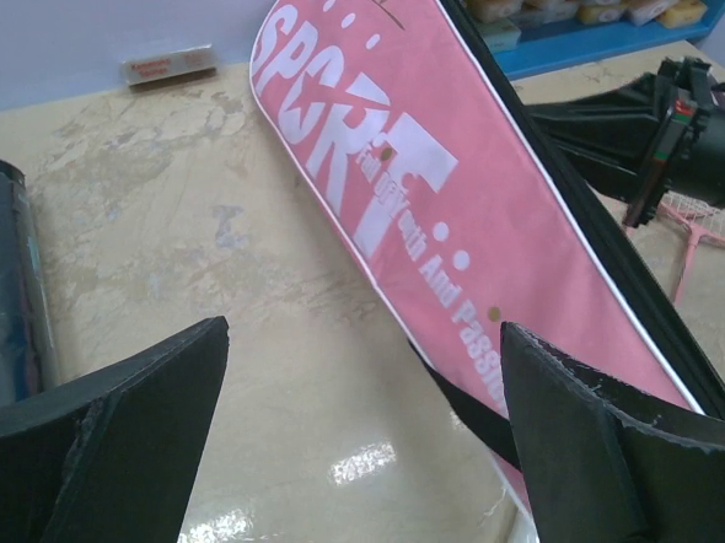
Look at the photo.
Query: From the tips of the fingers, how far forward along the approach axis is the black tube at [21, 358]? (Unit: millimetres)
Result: Approximately 93 millimetres.
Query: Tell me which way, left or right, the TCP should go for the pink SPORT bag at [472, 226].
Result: Right, no doubt.
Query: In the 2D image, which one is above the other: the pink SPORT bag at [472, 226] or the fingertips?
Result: In the 2D image, the pink SPORT bag at [472, 226] is above the fingertips.
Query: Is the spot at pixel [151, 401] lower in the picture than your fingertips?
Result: Yes.
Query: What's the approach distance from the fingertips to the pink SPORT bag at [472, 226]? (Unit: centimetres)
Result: The pink SPORT bag at [472, 226] is 11.0 centimetres ahead.
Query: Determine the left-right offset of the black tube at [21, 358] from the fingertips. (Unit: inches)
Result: Estimate: 10.2 inches to the left.
